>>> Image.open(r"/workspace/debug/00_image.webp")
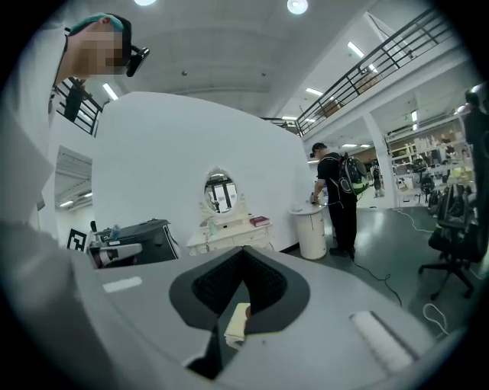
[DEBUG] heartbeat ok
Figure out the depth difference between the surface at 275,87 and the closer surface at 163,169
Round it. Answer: 9 ft
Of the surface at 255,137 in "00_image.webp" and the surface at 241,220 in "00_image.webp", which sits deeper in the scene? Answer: the surface at 255,137 in "00_image.webp"
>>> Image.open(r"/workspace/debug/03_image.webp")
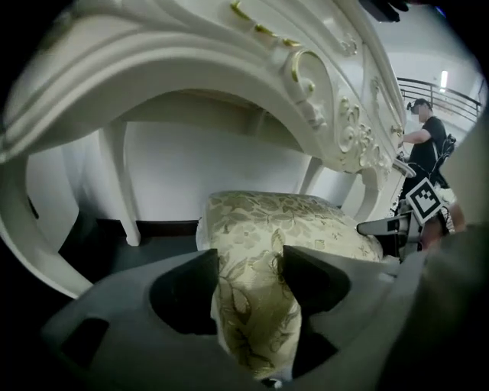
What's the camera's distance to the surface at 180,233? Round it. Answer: 2 ft
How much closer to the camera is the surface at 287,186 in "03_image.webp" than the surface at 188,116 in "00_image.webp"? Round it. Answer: 3 ft
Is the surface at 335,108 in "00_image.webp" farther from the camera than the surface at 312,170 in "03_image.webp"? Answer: yes
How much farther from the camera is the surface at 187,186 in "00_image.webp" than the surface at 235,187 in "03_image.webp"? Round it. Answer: 3 ft
